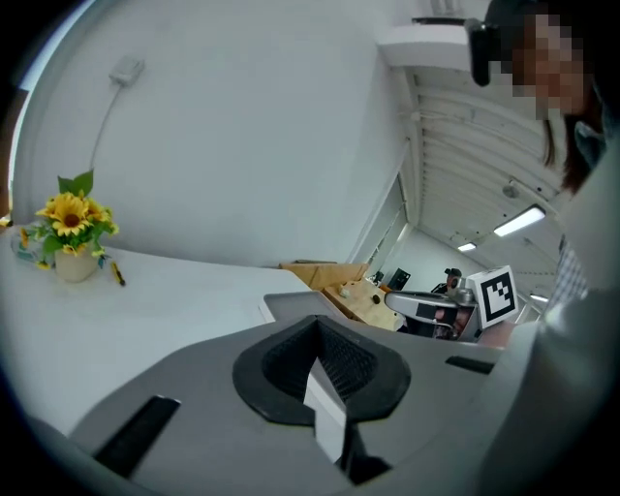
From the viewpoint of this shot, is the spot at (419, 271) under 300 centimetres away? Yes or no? no
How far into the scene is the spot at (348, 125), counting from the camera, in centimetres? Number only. 72.8
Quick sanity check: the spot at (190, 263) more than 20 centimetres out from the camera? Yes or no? yes
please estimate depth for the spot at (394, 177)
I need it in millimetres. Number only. 1558
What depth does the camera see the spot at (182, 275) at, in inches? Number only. 13.0
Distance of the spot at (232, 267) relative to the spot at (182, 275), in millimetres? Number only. 186
